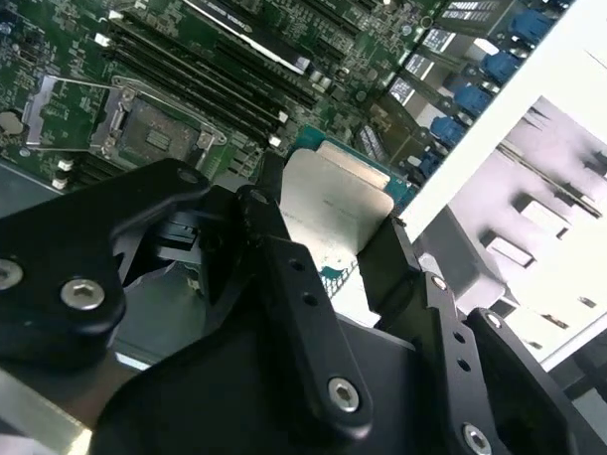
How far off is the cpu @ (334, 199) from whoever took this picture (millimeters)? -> 143
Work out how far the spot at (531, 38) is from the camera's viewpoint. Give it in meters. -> 0.187
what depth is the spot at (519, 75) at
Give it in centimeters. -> 17.0
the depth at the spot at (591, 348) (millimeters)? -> 1571
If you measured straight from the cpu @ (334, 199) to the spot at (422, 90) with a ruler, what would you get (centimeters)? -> 14.2
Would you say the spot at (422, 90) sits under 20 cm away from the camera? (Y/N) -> N
